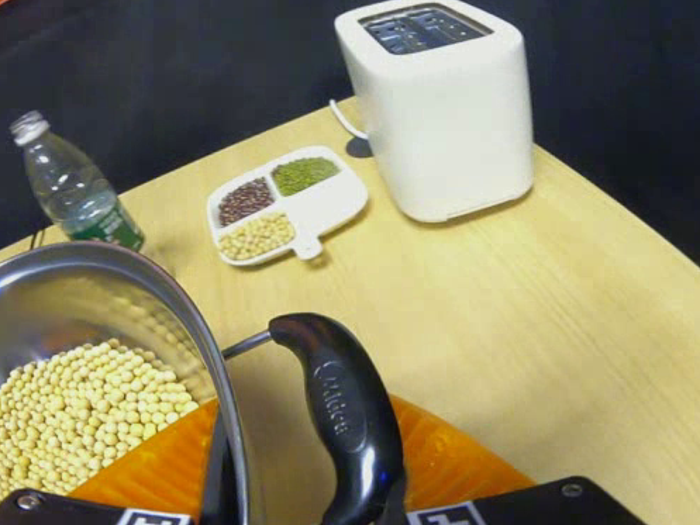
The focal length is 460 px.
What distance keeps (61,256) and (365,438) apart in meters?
0.177

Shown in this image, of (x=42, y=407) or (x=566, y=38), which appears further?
(x=566, y=38)

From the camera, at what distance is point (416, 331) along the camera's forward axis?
11.52 inches

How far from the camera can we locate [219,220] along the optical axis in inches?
16.92

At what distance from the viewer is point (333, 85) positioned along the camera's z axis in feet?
2.012

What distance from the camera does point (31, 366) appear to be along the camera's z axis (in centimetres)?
21.0

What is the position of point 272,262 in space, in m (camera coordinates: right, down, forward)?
(-0.065, 0.001, 0.378)

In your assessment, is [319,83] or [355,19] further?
[319,83]

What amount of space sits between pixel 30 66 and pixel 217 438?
1.968 feet

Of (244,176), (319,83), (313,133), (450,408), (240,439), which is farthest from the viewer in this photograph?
(319,83)

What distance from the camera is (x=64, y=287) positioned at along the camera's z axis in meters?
0.197

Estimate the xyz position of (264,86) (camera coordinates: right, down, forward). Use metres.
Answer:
(-0.118, -0.280, 0.580)

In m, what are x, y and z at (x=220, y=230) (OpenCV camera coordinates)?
(-0.121, -0.033, 0.408)

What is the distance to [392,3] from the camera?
0.382 meters

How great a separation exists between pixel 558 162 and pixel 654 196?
0.406 metres

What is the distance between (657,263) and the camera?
0.265m

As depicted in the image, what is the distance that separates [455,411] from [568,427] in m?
0.067

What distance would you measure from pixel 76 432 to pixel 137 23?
0.544 metres

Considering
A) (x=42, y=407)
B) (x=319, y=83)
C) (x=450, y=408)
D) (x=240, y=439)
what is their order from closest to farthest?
(x=240, y=439), (x=42, y=407), (x=450, y=408), (x=319, y=83)

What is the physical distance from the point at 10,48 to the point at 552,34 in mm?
828

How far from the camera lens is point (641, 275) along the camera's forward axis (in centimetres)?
26.5

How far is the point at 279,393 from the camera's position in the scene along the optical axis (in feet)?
0.911

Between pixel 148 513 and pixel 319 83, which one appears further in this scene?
pixel 319 83
